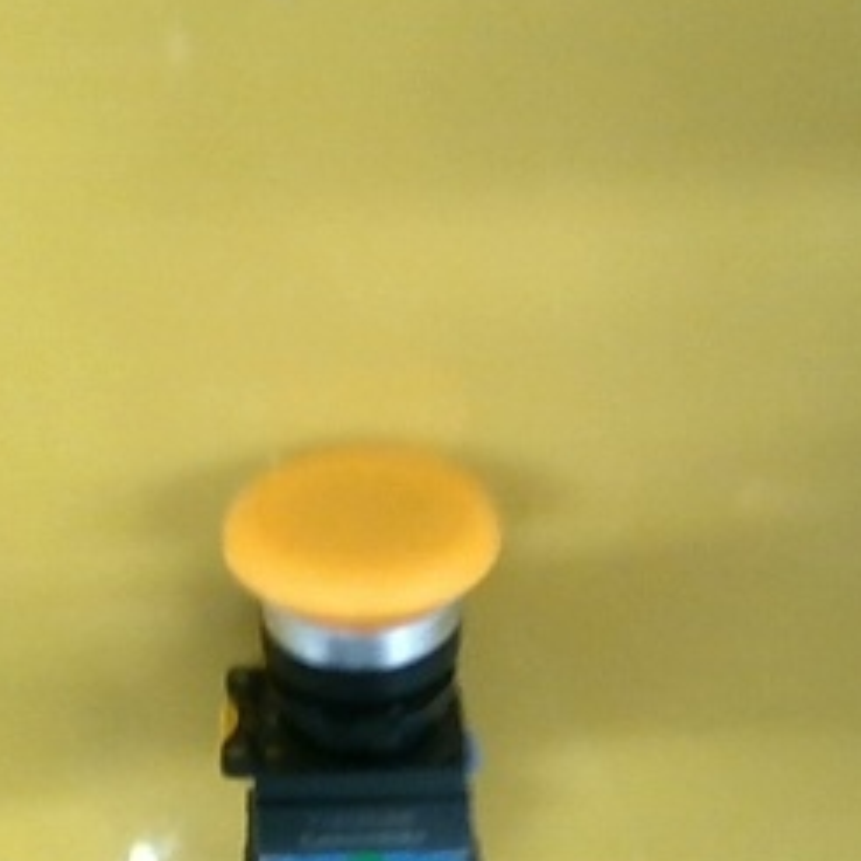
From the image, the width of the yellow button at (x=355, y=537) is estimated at 37 mm.
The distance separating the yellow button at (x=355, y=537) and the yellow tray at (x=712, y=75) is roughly 80 mm.
